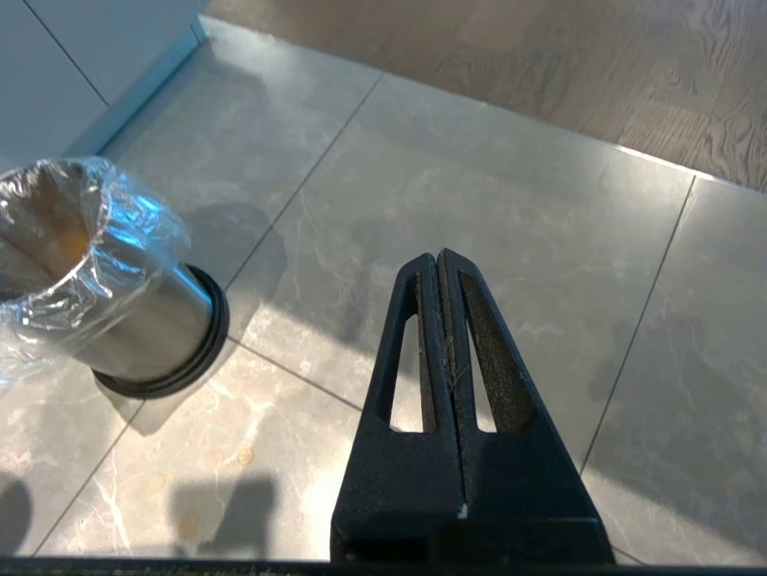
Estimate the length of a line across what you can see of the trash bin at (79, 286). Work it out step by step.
Real span ~ 22.5 cm
Endpoints: (73, 357), (90, 158)
Apparent span = sqrt((90 - 73)**2 + (357 - 158)**2) = 200 px
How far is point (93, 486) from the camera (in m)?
0.72
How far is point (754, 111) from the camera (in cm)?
86.8
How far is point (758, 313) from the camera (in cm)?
71.9
